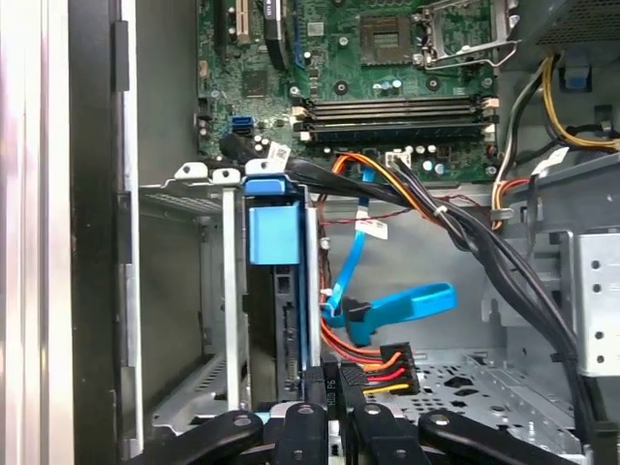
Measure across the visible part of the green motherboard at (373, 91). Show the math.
True size ~ 24.3 cm
Endpoints: (199, 91), (494, 91)
Size in the image = 494 - 199 = 295 px
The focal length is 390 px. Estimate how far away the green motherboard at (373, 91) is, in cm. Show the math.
Distance from the camera = focal length * true size / size in the image = 390 * 24.3 / 295 = 32.1 cm
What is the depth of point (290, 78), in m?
0.318
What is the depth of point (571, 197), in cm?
21.9
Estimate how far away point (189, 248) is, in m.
0.300
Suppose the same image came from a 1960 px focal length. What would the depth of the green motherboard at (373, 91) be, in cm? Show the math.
Distance from the camera = focal length * true size / size in the image = 1960 * 24.3 / 295 = 161.5 cm
